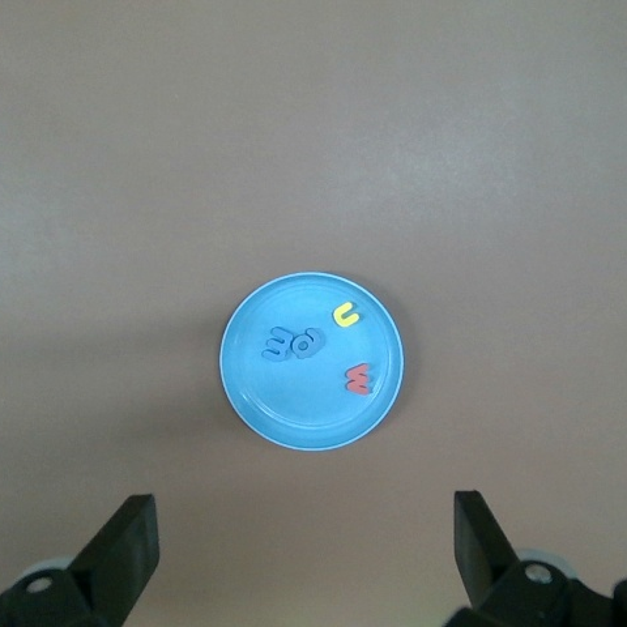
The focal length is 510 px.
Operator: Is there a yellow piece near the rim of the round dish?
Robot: Yes, a yellow curved piece is near the rim.
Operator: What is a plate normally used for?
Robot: Holding or serving food.
Operator: Which way to the blue plate seen at (265, 391) from the tool tip, left or right?
Robot: Left.
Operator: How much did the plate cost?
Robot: Can't tell from the photo.
Operator: how far ahead of the gripper tips is the blue plate seen at (265, 391) along its axis
Roughly is fine.
Robot: 403 mm.
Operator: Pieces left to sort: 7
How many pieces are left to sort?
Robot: There are 7 pieces left to sort.
